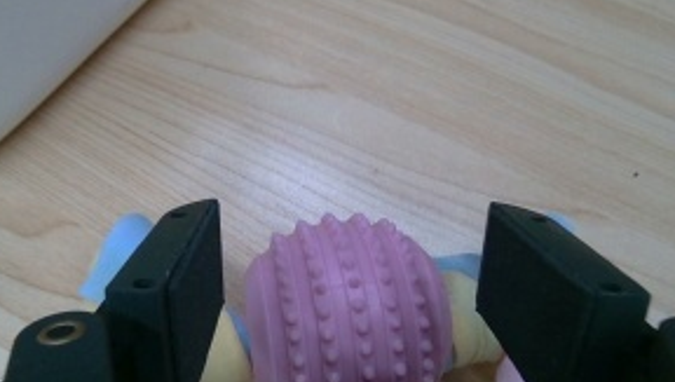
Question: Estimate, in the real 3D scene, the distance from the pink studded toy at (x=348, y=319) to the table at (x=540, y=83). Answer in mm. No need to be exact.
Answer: 145 mm

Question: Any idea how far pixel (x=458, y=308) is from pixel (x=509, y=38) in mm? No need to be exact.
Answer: 132 mm

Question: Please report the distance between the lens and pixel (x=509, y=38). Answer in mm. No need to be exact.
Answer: 218 mm

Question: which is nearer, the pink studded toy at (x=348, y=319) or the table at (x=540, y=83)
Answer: the pink studded toy

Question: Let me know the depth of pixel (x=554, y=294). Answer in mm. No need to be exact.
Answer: 77 mm

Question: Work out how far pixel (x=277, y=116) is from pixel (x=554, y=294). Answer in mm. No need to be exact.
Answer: 140 mm

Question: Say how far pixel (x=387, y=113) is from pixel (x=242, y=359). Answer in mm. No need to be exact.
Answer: 118 mm

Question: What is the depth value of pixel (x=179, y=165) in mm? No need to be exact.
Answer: 186 mm

